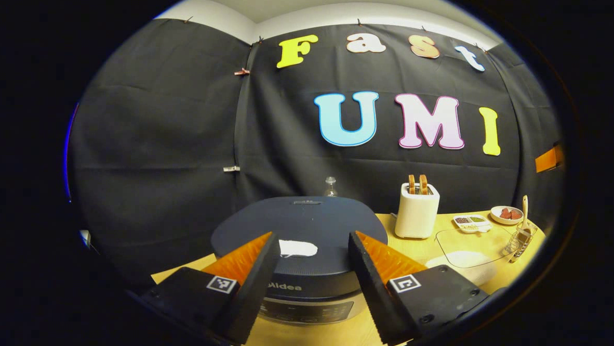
**Camera-to-button at (x=298, y=248) range? In millimeters, please. Just the number.**
150

**For this image, determine the depth of the closed rice cooker at (x=299, y=225). In millimeters, please. Just the number.**
206

**Quick one: depth of point (x=234, y=197)? In millimeters, please. Just the number.**
964

**Need depth of point (x=374, y=157) from the camera. In millimeters, please. Just the number.**
751

**Does point (x=370, y=183) appear closer to the camera than point (x=227, y=130) in this picture? True or false?**
true

